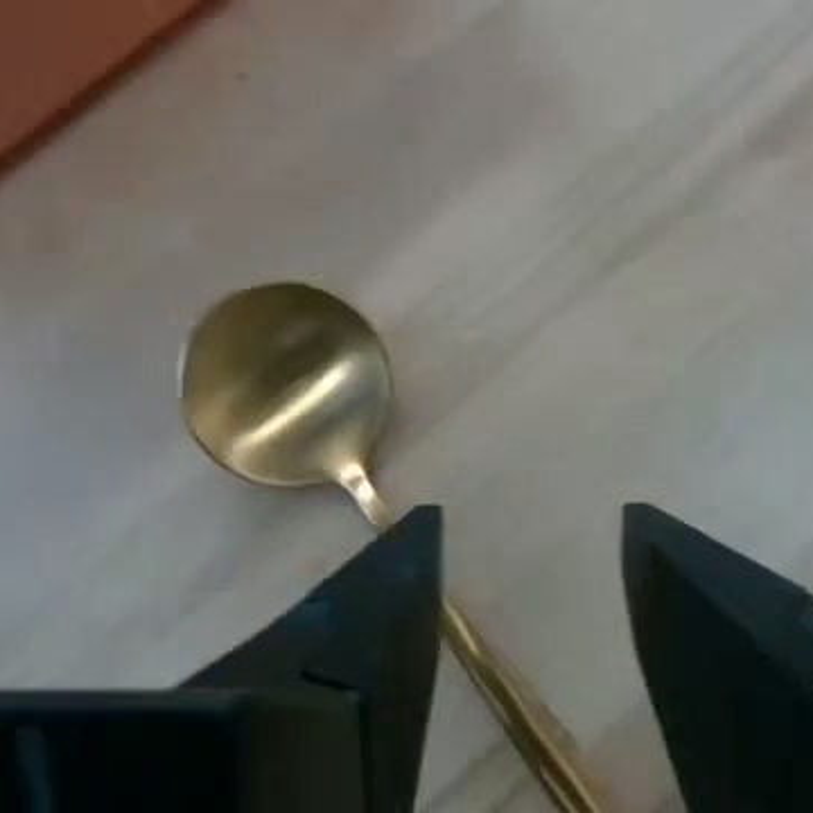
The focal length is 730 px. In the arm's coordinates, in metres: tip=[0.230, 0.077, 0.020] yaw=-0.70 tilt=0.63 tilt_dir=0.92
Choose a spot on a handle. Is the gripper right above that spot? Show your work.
Handle: at (520, 710)
Going straight down, the gripper lands at: (531, 560)
Gap right in the picture ~ -0.003 m
Gap up in the picture ~ -0.027 m
Picture right, in the arm's axes = (cos(yaw), sin(yaw)) = (cos(-0.70), sin(-0.70)) = (0.765, -0.644)
Picture up, in the arm's axes = (-sin(yaw), cos(yaw)) = (0.644, 0.765)
Move = gap right * picture right + gap up * picture up = -0.003 * (0.765, -0.644) + (-0.027) * (0.644, 0.765) = (-0.020, -0.019) m
Goal = tip + move = (0.230, 0.077) + (-0.020, -0.019) = (0.210, 0.058) m
Length of the move = sqrt((-0.020)**2 + (-0.019)**2) = 0.028 m
Lined up (within 0.02 m)? 0.028 >= 0.02, so no
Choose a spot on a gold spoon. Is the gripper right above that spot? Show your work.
Gold spoon: at (283, 376)
Going straight down, the gripper lands at: (531, 560)
Gap right in the picture ~ -0.048 m
Gap up in the picture ~ 0.034 m
Picture right, in the arm's axes = (cos(yaw), sin(yaw)) = (cos(-0.70), sin(-0.70)) = (0.765, -0.644)
Picture up, in the arm's axes = (-sin(yaw), cos(yaw)) = (0.644, 0.765)
Move = gap right * picture right + gap up * picture up = -0.048 * (0.765, -0.644) + 0.034 * (0.644, 0.765) = (-0.015, 0.057) m
Goal = tip + move = (0.230, 0.077) + (-0.015, 0.057) = (0.215, 0.134) m
Length of the move = sqrt((-0.015)**2 + 0.057**2) = 0.059 m
Lined up (within 0.02 m)? 0.059 >= 0.02, so no
